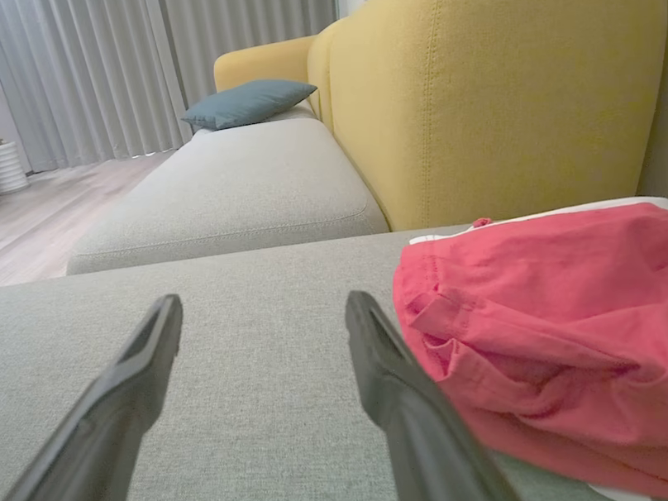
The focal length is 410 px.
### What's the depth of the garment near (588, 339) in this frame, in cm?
Approx. 17.5 centimeters.

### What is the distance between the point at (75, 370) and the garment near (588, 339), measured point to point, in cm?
Approx. 30.7 centimeters.

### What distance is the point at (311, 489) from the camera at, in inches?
Approx. 7.5 inches.

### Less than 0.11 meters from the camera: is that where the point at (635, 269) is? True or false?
False.

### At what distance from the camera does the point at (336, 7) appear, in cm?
Approx. 334.2 centimeters.

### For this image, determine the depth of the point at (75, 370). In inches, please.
Approx. 10.6 inches.

